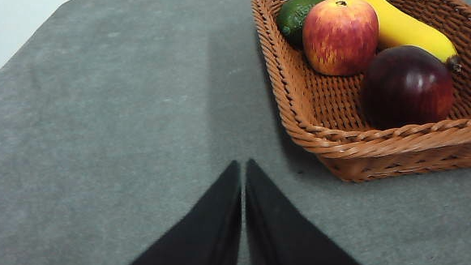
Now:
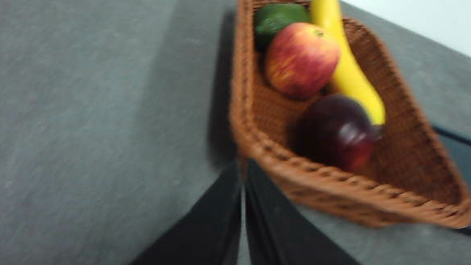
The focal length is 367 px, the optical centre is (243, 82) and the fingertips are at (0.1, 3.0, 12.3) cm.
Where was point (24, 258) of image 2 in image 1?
out of view
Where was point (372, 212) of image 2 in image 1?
out of view
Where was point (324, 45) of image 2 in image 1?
[352, 11]
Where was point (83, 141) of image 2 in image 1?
[172, 205]
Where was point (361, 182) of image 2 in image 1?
[447, 126]
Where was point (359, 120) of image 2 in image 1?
[419, 64]
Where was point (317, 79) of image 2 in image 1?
[363, 45]
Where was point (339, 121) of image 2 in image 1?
[398, 76]
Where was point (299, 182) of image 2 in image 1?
[385, 154]
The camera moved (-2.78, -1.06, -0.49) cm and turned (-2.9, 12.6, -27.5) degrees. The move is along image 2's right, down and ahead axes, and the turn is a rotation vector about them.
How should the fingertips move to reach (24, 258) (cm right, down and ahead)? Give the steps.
Same point in image 1: out of view, so can't triangulate
Estimated depth ≈ 18.2 cm
Right of the camera = (x − centre x) × depth / focal length = (24 − 243) × 18.2 / 367 = -10.9 cm
Down from the camera = (y − centre y) × depth / focal length = (258 − 82) × 18.2 / 367 = 8.7 cm
Offset = (right, down, depth) − fingertips = (-10.9, 8.7, 18.2) − (0.1, 3.0, 12.3) = (-11.0, 5.7, 5.9) cm
Would the fingertips close on that exact spot? no
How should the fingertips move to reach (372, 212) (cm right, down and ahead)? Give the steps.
Same point in image 1: out of view, so can't triangulate
Estimated depth ≈ 27.3 cm
Right of the camera = (x − centre x) × depth / focal length = (372 − 243) × 27.3 / 367 = 9.6 cm
Down from the camera = (y − centre y) × depth / focal length = (212 − 82) × 27.3 / 367 = 9.7 cm
Offset = (right, down, depth) − fingertips = (9.6, 9.7, 27.3) − (0.1, 3.0, 12.3) = (9.5, 6.7, 15.0) cm
Would the fingertips close on that exact spot? no
